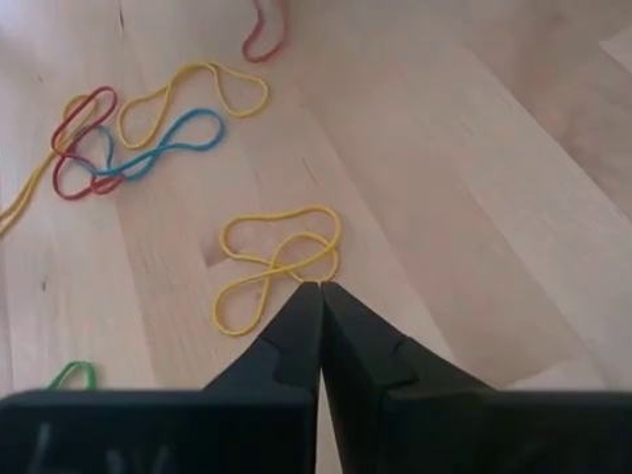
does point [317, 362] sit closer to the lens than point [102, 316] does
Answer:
Yes
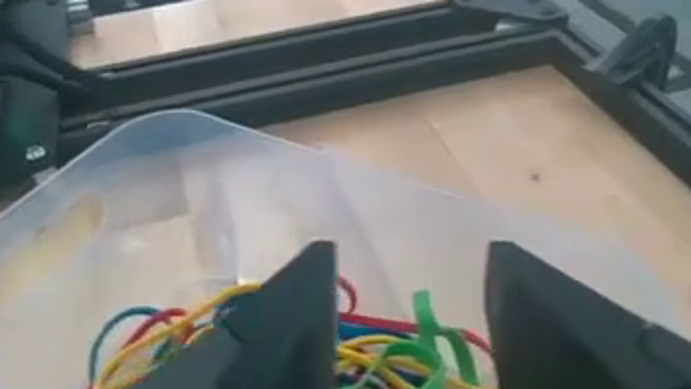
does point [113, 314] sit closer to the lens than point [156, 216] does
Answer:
Yes
